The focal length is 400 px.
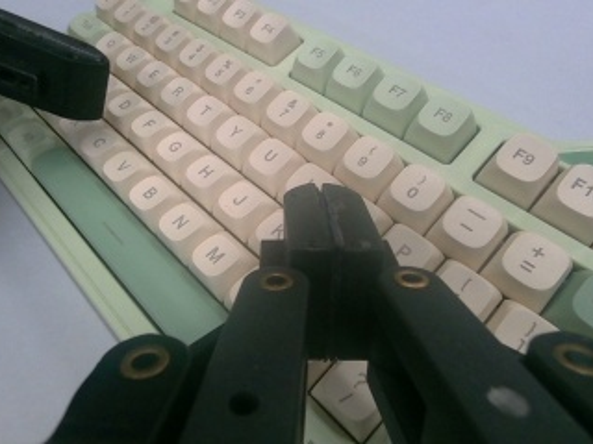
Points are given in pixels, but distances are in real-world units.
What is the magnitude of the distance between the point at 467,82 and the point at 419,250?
0.387 ft

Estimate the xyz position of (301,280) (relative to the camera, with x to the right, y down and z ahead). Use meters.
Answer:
(0.001, 0.010, 0.073)

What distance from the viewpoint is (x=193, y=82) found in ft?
0.566

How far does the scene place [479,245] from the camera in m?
0.112

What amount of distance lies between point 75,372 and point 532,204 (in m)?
0.163

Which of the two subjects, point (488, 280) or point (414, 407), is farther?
point (488, 280)

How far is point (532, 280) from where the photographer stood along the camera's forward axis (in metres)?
0.106

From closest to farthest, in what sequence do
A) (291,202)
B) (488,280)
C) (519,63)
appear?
(291,202) → (488,280) → (519,63)

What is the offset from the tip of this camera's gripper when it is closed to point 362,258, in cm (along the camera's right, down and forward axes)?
(0.5, 0.0, -3.6)

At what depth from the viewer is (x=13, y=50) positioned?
12.8cm

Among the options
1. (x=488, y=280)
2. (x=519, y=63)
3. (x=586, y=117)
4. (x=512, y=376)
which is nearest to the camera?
(x=512, y=376)

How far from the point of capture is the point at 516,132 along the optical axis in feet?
0.446

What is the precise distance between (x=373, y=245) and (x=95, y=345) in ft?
0.392

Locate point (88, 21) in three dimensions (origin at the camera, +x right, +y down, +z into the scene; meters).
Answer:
(-0.106, -0.102, 0.201)

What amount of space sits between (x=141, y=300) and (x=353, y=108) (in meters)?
0.100

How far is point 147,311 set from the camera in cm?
12.4

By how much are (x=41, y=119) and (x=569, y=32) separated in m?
0.258

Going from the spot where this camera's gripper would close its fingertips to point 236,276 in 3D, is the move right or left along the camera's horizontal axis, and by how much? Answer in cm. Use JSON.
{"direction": "left", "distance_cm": 2.5}

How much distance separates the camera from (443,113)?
133 mm

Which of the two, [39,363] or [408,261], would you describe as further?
[39,363]

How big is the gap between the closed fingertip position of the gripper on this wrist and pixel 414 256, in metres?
0.027

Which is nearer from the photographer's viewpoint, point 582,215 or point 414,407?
point 414,407

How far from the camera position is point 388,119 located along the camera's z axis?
0.465 feet

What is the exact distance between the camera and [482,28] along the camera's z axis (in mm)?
213

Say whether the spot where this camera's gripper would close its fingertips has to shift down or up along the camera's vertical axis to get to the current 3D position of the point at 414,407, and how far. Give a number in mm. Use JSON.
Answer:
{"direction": "down", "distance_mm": 24}

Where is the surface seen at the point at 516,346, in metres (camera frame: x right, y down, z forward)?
(0.055, 0.031, 0.101)

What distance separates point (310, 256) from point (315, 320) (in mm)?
13
